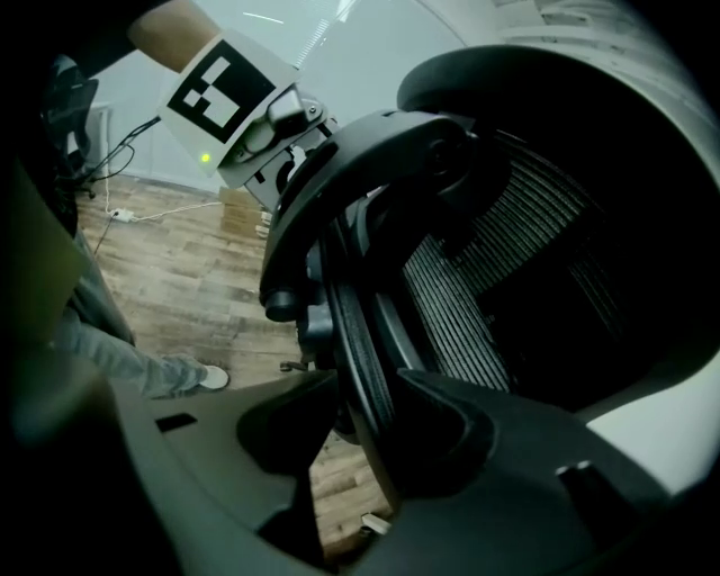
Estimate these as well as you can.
Is point <245, 367> further away from the camera than point <278, 351>?
No.
Please tell me the depth of point <233, 244> as seen from the camera.
108.2 cm.
Is point <241, 240> more remote from the camera than point <209, 246>?
Yes.
Please report the distance between the lens and point <243, 305>.
90.5 cm.
Give me the range from the camera to point <225, 340>.
73.9 cm.
What's the 3D distance point <241, 240> to point <278, 351>?
92.7 cm.
How far is point <243, 305> located from point <233, 244>?
53.8 cm.
